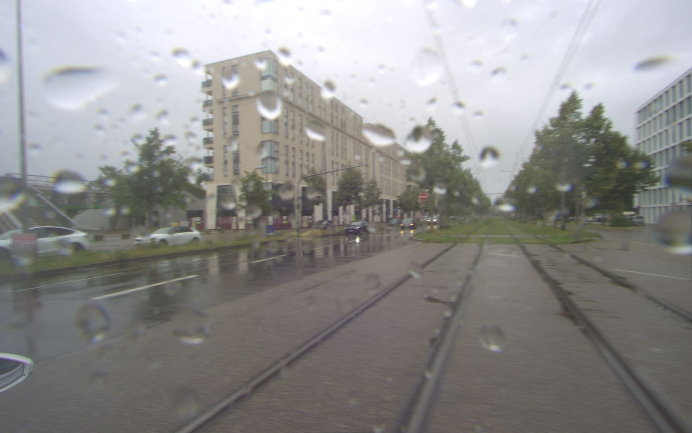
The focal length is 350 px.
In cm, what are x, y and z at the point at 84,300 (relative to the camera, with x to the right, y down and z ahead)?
(-529, 150, 716)

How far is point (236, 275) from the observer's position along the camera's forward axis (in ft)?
32.0

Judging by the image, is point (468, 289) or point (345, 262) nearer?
point (468, 289)

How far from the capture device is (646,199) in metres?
75.8

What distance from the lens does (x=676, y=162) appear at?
63.3m

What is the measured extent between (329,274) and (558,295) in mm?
5286

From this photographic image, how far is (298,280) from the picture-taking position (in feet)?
28.2

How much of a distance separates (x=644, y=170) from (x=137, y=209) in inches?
2870

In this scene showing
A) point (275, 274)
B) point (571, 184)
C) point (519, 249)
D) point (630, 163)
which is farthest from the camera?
point (630, 163)

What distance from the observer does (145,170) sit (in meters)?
17.5

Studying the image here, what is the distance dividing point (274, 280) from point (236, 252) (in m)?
15.0

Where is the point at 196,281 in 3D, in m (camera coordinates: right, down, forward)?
(-3.76, 1.42, 8.91)

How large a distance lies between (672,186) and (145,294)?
8432 centimetres

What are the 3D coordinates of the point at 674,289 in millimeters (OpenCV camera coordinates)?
(6662, 1286, 7185)

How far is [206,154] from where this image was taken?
5685cm

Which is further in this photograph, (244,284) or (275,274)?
(275,274)

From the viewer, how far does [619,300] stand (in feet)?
20.4

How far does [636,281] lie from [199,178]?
79.4 meters

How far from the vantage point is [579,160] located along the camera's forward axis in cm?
2651

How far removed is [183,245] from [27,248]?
8.86 m

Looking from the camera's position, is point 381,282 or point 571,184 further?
point 571,184

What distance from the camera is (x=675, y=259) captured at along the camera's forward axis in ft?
41.1

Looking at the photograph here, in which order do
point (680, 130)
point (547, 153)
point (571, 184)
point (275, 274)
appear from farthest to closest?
point (680, 130)
point (571, 184)
point (547, 153)
point (275, 274)
